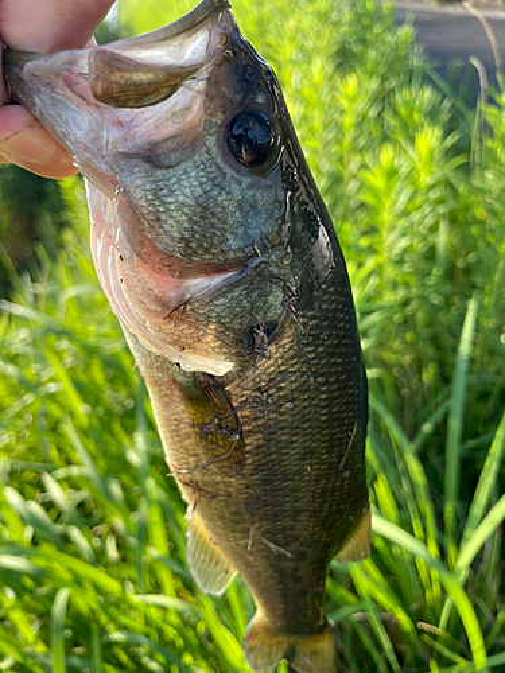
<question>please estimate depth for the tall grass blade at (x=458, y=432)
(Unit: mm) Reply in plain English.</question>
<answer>The tall grass blade at (x=458, y=432) has a depth from the camera of 620 mm.</answer>
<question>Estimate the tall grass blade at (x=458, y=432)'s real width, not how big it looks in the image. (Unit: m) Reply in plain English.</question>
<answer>Measured across, the tall grass blade at (x=458, y=432) comes to 0.011 m.</answer>
